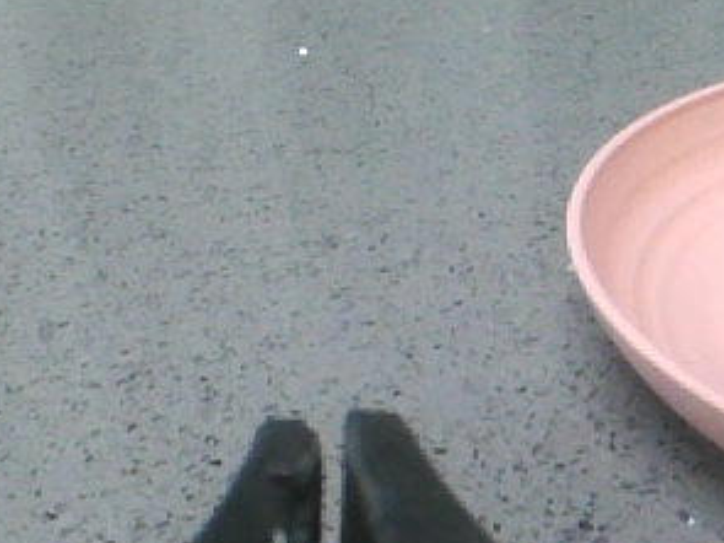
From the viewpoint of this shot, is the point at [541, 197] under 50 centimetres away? yes
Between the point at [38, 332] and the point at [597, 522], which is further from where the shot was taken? the point at [38, 332]
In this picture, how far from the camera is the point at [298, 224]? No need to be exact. around 34 centimetres
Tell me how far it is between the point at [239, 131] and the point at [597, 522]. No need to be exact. around 22 centimetres
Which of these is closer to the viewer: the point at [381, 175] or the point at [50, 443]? the point at [50, 443]
